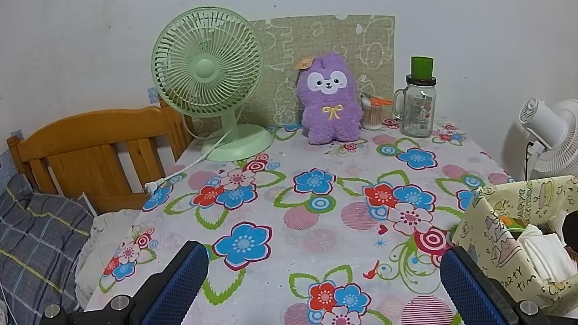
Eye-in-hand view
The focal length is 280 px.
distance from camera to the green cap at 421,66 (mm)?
575 mm.

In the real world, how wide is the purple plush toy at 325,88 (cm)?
12.4 cm.

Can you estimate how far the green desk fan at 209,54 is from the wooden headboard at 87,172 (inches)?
28.0 in.

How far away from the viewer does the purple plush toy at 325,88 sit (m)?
0.619 m.

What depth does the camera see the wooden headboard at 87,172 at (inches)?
28.3 in.

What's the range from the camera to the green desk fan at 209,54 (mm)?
440 mm.

